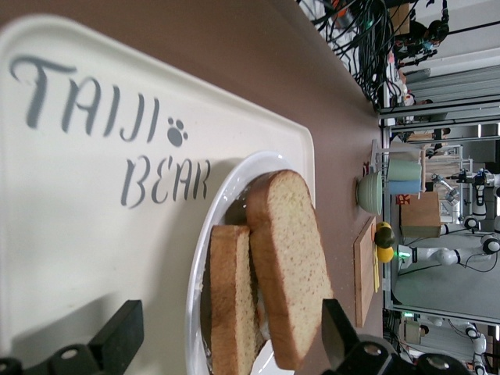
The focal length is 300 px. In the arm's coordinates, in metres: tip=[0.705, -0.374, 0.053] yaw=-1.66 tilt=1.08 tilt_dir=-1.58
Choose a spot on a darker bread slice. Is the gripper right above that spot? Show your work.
Darker bread slice: at (285, 240)
Spot straight below the gripper: (192, 297)
Gap right in the image ≈ 0.074 m
Gap up in the image ≈ 0.023 m
Image right, in the arm's axes = (cos(yaw), sin(yaw)) = (cos(-1.66), sin(-1.66)) = (-0.089, -0.996)
Image up, in the arm's axes = (-sin(yaw), cos(yaw)) = (0.996, -0.089)
Move = gap right * image right + gap up * image up = 0.074 * (-0.089, -0.996) + 0.023 * (0.996, -0.089) = (0.016, -0.076) m
Target = tip + move = (0.705, -0.374) + (0.016, -0.076) = (0.721, -0.450) m
Length of the move = sqrt(0.016^2 + (-0.076)^2) = 0.078 m
Lined up (within 0.02 m)? 0.078 >= 0.02, so no
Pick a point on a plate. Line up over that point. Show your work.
Plate: at (262, 162)
Spot straight below the gripper: (192, 297)
Gap right in the image ≈ 0.085 m
Gap up in the image ≈ 0.084 m
Image right, in the arm's axes = (cos(yaw), sin(yaw)) = (cos(-1.66), sin(-1.66)) = (-0.089, -0.996)
Image up, in the arm's axes = (-sin(yaw), cos(yaw)) = (0.996, -0.089)
Move = gap right * image right + gap up * image up = 0.085 * (-0.089, -0.996) + 0.084 * (0.996, -0.089) = (0.076, -0.092) m
Target = tip + move = (0.705, -0.374) + (0.076, -0.092) = (0.781, -0.466) m
Length of the move = sqrt(0.076^2 + (-0.092)^2) = 0.119 m
Already lined up (within 0.02 m)? 0.119 >= 0.02, so no
